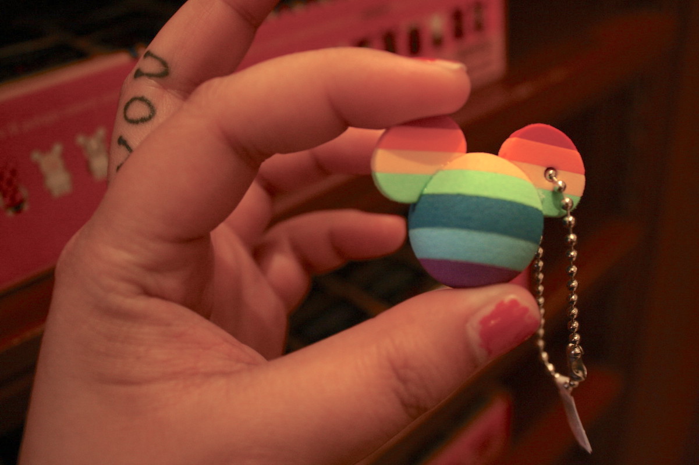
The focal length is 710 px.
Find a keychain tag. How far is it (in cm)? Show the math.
Location: (572, 413)
Endpoints: (557, 375), (589, 453)
Apparent size = sqrt((589 - 557)^2 + (453 - 375)^2) = 84 px
Physical size: about 2.0 cm
Depth = focal length * physical size / apparent size = 710 * 2.0 / 84 = 16.9 cm
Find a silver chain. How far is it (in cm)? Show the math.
Location: (572, 298)
Endpoints: (553, 168), (567, 388)
Apparent size = sqrt((567 - 553)^2 + (388 - 168)^2) = 220 px
Physical size: about 4.9 cm
Depth = focal length * physical size / apparent size = 710 * 4.9 / 220 = 15.8 cm
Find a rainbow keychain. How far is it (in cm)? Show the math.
Location: (489, 214)
Endpoints: (422, 120), (590, 451)
Apparent size = sqrt((590 - 422)^2 + (451 - 120)^2) = 371 px
Physical size: about 8.0 cm
Depth = focal length * physical size / apparent size = 710 * 8.0 / 371 = 15.3 cm
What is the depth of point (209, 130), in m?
0.154
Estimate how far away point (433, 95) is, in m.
0.152
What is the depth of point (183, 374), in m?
0.156
